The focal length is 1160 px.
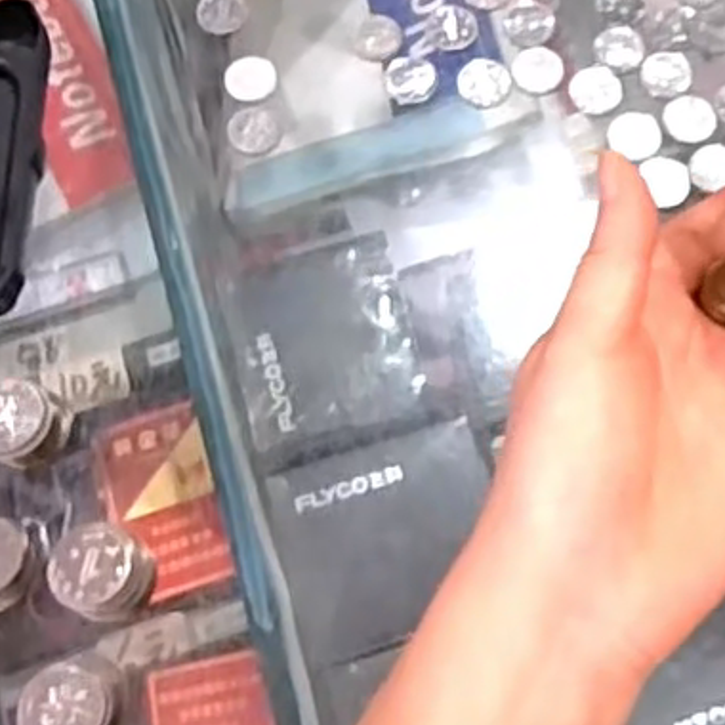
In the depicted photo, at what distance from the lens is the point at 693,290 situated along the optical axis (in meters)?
0.323

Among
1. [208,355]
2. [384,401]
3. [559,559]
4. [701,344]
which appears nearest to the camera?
[559,559]

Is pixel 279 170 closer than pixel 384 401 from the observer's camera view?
No

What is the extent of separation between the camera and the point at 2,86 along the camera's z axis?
40.6 cm

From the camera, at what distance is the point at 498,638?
275 millimetres

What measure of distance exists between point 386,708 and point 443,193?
326mm

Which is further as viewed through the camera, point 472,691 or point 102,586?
point 102,586

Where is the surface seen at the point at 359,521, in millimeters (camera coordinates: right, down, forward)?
(0, 56, 415)

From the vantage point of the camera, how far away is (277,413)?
1.376ft

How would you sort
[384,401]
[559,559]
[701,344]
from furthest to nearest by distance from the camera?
[384,401], [701,344], [559,559]

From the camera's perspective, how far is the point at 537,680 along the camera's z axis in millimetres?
276

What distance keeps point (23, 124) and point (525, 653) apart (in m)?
0.247

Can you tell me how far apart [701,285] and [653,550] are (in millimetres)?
84

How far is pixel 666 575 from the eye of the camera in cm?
28.1

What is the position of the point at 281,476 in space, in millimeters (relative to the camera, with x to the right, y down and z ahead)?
(-28, 40, 416)

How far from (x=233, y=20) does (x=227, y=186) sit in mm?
137

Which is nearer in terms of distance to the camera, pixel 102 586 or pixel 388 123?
pixel 102 586

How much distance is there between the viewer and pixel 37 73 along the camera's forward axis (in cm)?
40.0

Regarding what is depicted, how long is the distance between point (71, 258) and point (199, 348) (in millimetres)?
232

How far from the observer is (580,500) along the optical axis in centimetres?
27.1

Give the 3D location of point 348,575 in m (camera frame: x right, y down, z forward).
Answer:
(-0.004, 0.075, 0.415)

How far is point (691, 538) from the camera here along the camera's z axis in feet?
0.934

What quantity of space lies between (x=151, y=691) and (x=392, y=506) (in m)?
0.172
